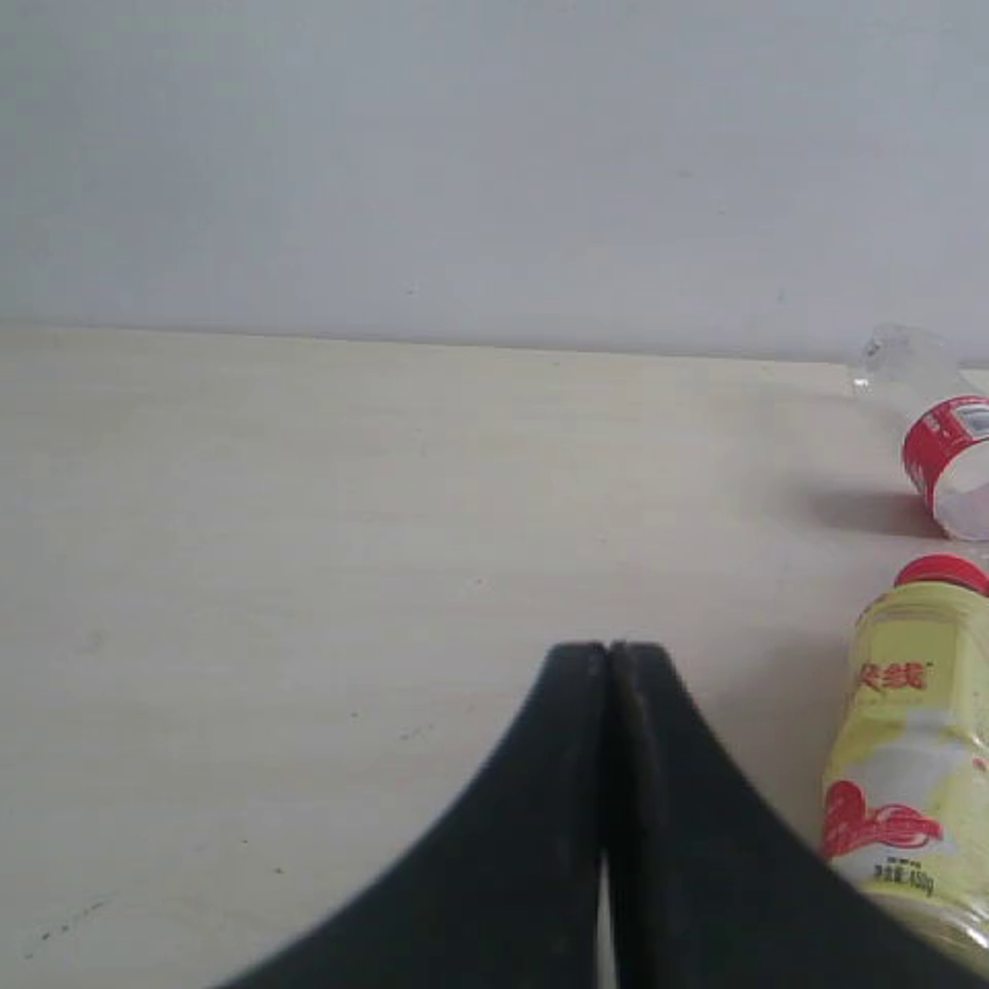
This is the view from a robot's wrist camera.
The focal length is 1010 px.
> From the wrist cam's point of view, where is the bottle at pixel (x=928, y=757) relative to the gripper's aim, horizontally and vertically? No need to be exact.
Right: 0.10 m / down: 0.13 m
> How far forward is the bottle at pixel (x=928, y=757), measured from the fingertips along where the gripper points? No need to be exact.
0.16 m
